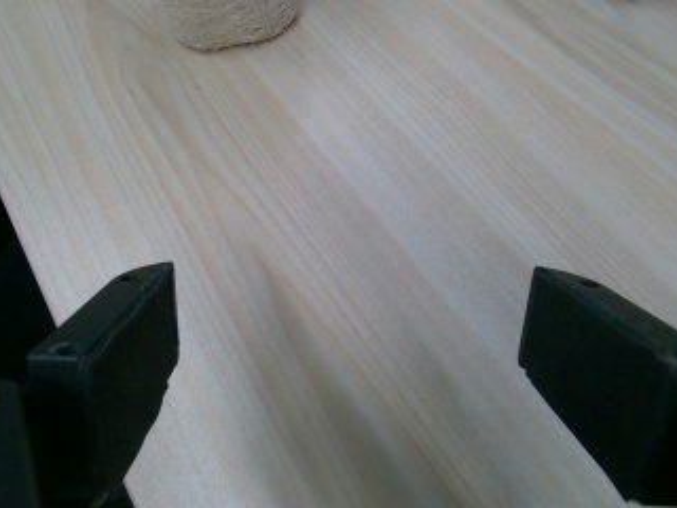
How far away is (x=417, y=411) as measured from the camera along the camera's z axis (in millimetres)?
134

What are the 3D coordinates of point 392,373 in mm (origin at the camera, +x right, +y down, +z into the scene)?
(16, 36, 138)

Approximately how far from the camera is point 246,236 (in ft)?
0.51

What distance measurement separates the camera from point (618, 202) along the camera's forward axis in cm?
15.6

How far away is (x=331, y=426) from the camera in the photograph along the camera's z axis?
0.438 feet

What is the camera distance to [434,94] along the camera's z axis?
0.17 m

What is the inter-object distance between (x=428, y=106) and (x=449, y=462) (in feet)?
0.39

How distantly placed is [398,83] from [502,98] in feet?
0.12

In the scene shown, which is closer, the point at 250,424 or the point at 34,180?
the point at 250,424

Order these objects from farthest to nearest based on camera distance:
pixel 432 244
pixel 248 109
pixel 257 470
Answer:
1. pixel 248 109
2. pixel 432 244
3. pixel 257 470

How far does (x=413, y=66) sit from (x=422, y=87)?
1.1cm

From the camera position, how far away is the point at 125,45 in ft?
0.62

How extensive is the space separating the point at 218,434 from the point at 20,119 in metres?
0.15

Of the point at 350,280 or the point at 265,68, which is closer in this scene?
the point at 350,280

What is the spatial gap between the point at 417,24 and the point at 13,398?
18.6cm

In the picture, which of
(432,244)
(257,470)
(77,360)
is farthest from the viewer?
(432,244)

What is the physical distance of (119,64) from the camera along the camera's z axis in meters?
0.19

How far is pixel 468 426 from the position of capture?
0.13 meters

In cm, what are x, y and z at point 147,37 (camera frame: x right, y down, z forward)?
(-8.2, -9.3, 19.1)

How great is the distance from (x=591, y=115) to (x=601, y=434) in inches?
5.02

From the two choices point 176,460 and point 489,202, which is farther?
point 489,202

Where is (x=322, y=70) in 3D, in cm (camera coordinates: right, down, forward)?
(-0.6, -7.2, 18.0)

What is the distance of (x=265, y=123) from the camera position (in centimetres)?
17.2
